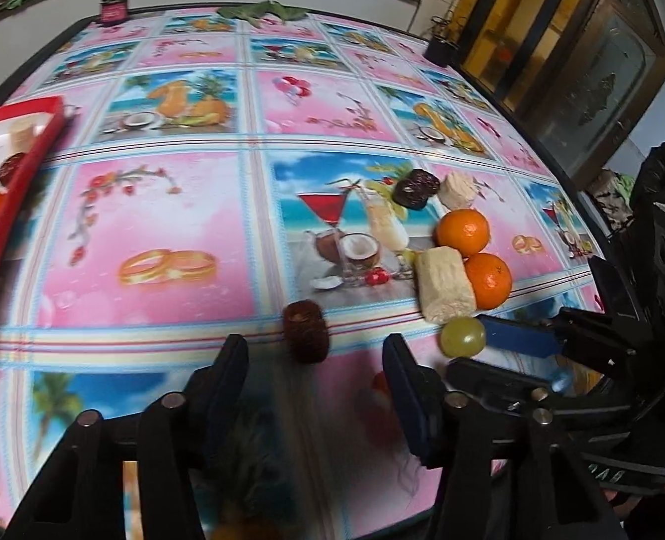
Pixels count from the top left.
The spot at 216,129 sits 21.1 cm from the camera.
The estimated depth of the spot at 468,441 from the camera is 6.2 cm.
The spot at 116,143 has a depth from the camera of 17.8 cm.
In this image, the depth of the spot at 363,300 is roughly 16.7 cm.
